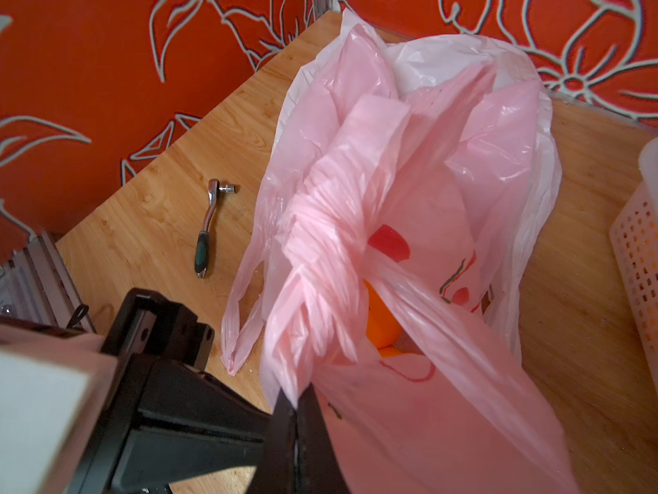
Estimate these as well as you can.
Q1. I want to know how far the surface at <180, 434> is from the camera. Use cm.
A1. About 11.0 cm

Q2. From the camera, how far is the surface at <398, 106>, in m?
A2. About 0.121 m

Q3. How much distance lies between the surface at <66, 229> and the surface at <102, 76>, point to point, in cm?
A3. About 27.7 cm

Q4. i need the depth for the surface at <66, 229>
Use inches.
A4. About 18.8 in

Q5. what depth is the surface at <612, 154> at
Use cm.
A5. About 41.1 cm

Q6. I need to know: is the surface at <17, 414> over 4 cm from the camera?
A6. Yes

